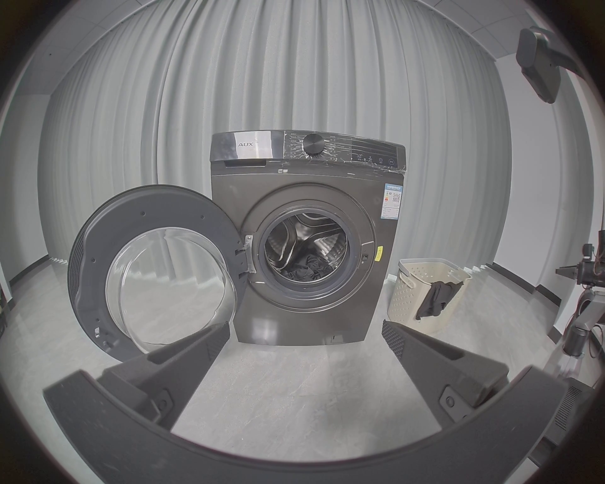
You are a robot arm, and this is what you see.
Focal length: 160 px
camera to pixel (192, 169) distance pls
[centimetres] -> 86.3 centimetres
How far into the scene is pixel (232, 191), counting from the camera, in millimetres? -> 445 millimetres
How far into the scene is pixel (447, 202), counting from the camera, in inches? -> 42.0 inches
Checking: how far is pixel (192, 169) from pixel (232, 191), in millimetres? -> 712 millimetres
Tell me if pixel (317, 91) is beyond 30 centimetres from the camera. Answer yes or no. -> yes
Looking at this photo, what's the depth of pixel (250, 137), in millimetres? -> 396 millimetres
